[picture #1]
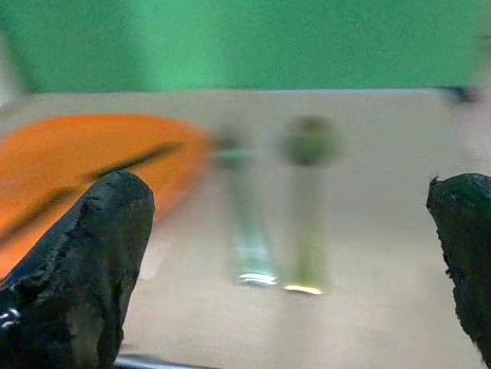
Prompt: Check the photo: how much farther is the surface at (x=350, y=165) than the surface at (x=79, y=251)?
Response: From the viewpoint, the surface at (x=350, y=165) is farther than the surface at (x=79, y=251) by approximately 28.9 centimetres.

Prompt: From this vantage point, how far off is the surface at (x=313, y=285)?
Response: The surface at (x=313, y=285) is at a depth of 26.1 centimetres.

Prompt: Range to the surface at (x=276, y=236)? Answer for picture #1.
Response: Relative to the camera, the surface at (x=276, y=236) sits at a depth of 29.9 centimetres.

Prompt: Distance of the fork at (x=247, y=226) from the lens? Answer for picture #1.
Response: Along the camera's viewing axis, the fork at (x=247, y=226) is 31.0 centimetres out.

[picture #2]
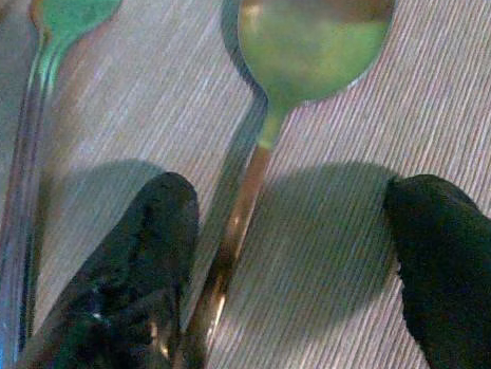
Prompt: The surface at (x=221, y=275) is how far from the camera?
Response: The camera sees the surface at (x=221, y=275) at a depth of 9.8 centimetres.

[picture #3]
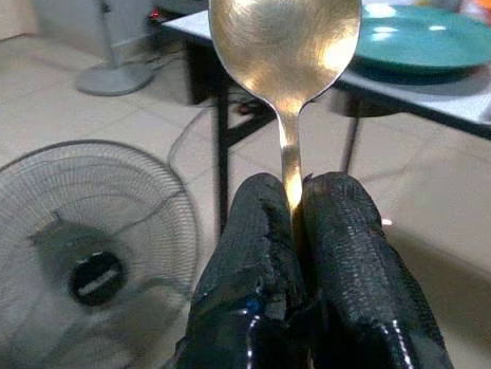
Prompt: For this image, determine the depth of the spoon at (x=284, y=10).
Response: From where the picture was taken, the spoon at (x=284, y=10) is about 11.2 centimetres away.

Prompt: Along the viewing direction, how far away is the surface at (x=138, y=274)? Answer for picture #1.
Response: The surface at (x=138, y=274) lies at roughly 9.2 centimetres from the camera.

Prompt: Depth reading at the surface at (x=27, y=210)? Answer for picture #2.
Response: Looking through the camera, the surface at (x=27, y=210) is about 10.2 centimetres away.

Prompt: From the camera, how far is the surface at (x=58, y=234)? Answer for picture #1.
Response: The range from the camera to the surface at (x=58, y=234) is 7.0 centimetres.

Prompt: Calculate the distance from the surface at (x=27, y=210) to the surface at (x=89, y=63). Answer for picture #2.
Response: Taking depth into account, the surface at (x=27, y=210) and the surface at (x=89, y=63) are 4.1 centimetres apart.

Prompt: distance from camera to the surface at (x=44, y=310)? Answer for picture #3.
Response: The estimated depth of the surface at (x=44, y=310) from the camera is 70.5 centimetres.

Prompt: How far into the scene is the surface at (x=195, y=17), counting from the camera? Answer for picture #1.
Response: Seen from the camera, the surface at (x=195, y=17) lies at a depth of 47.8 centimetres.

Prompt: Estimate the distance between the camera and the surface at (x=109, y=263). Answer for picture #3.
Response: The surface at (x=109, y=263) appears at a camera distance of 74.8 centimetres.

